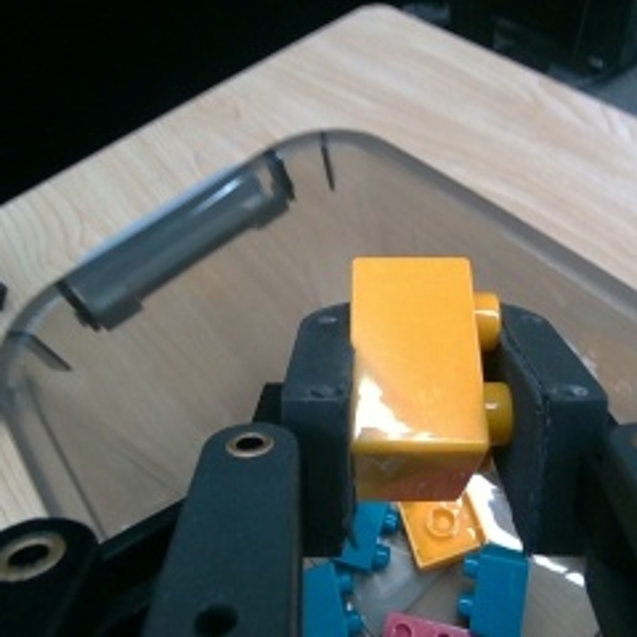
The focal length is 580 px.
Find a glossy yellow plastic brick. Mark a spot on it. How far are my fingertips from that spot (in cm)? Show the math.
Where the fingertips would meet: pixel (417, 352), depth ≈ 11.2 cm
Glossy yellow plastic brick: pixel (418, 444), depth ≈ 8.5 cm
Forward = object depth - fingertip depth = 8.5 - 11.2 = -2.7 cm
Right of the fingertips ≈ -0.2 cm
Down from the fingertips ≈ 1.2 cm
Total distance = sqrt(forward^2 + right^2 + down^2) = sqrt((-2.7)^2 + (-0.2)^2 + 1.2^2) = 3.0 cm
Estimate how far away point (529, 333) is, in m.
0.09
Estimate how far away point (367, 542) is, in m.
0.25
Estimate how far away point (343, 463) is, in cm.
7.7
